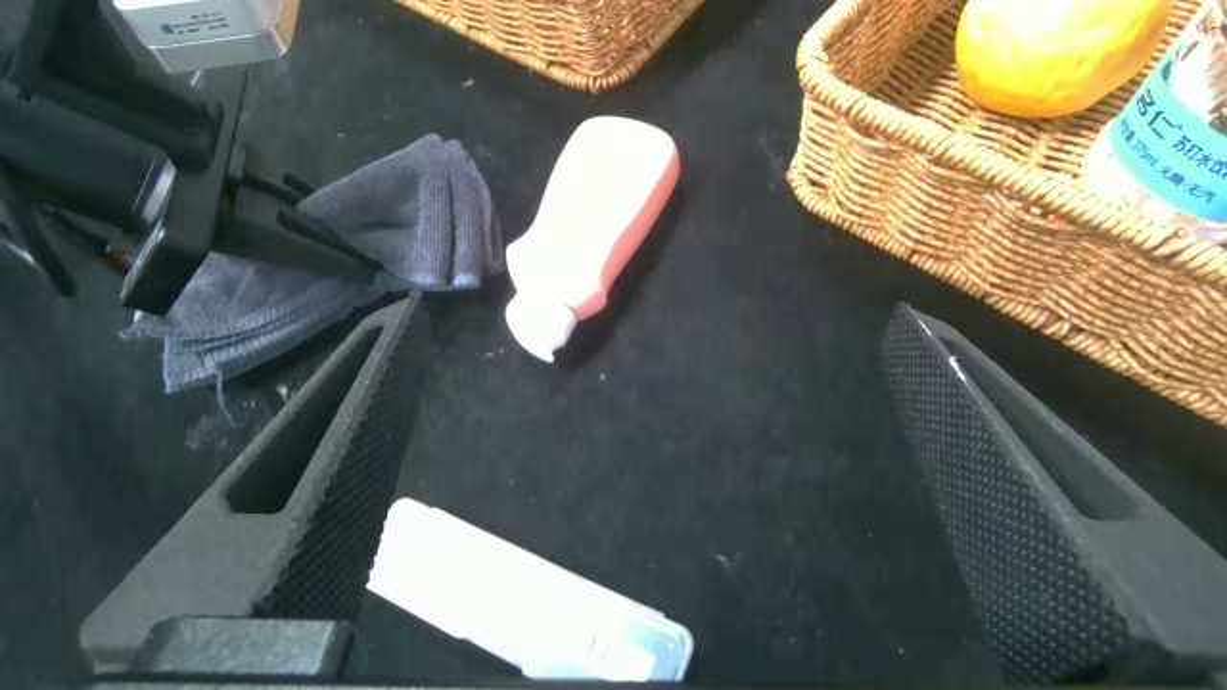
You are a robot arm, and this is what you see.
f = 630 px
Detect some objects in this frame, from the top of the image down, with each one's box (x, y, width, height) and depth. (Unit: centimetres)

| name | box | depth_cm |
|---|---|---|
| wicker basket | [788, 0, 439, 426] | 22.1 |
| clear plastic bottle | [1081, 0, 146, 243] | 20.8 |
| pink bottle | [506, 117, 173, 245] | 27.5 |

